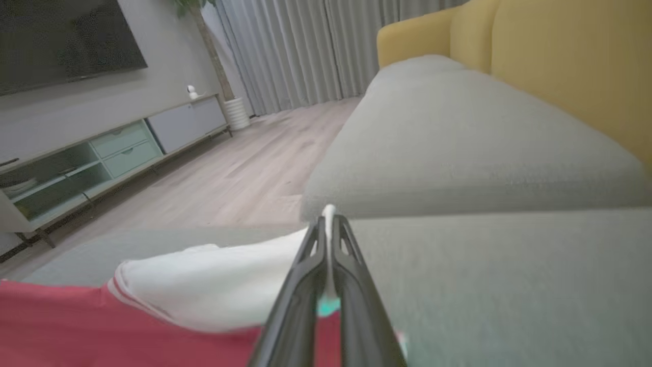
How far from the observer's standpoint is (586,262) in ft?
0.584

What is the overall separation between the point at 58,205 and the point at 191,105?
1347mm

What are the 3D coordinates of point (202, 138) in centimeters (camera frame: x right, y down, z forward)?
(-123.5, -65.6, 249.0)

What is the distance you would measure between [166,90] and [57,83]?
3.179 feet

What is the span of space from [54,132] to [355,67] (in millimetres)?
3000

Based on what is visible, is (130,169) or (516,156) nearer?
(516,156)

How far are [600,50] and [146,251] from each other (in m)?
0.854

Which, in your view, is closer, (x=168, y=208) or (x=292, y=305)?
(x=292, y=305)

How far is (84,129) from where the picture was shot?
1845 mm

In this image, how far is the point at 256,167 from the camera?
1.760 m

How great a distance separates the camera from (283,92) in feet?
11.739

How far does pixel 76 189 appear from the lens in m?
1.606

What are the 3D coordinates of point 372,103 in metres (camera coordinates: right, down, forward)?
(0.168, -0.370, 0.922)

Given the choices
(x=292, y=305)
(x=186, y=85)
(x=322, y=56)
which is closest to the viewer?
(x=292, y=305)

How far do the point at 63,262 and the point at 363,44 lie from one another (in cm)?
343.7

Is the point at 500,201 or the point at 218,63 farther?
the point at 218,63

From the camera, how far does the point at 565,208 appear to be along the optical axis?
33.7 cm

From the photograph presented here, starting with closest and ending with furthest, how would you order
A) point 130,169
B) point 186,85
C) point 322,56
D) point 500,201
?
point 500,201
point 130,169
point 186,85
point 322,56

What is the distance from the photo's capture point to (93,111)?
6.274 ft

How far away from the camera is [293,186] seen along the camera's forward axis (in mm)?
1335

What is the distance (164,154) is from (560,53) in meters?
2.462

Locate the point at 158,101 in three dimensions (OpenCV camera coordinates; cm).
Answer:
(-165.4, -101.1, 243.5)

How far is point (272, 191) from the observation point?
1.341 m
